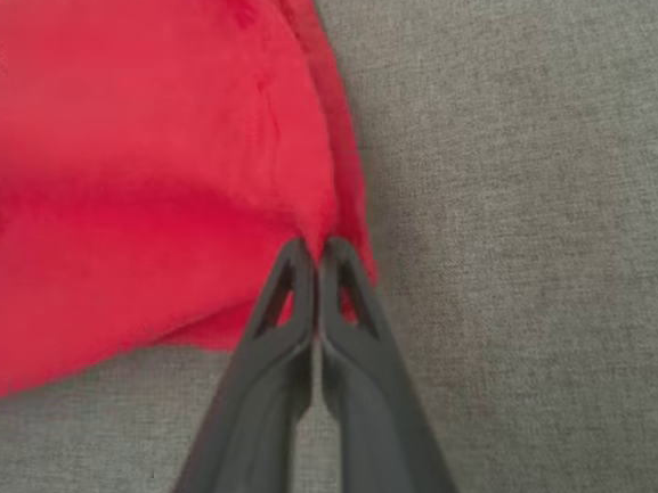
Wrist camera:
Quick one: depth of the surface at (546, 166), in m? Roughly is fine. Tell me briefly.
0.15m.
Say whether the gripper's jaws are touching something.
Yes, they are.
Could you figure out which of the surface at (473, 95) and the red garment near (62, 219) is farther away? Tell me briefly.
It would be the red garment near (62, 219).
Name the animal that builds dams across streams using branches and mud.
The beaver builds dams across streams using branches and mud.
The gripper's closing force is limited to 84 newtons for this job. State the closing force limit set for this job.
The closing force limit is 84 newtons.
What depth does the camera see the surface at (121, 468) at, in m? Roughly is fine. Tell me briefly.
I'd estimate 0.17m.
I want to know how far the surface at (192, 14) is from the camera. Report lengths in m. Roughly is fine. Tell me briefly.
Approximately 0.20m.
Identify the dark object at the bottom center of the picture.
A two-fingered gripper
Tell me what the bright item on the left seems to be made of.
Soft fabric
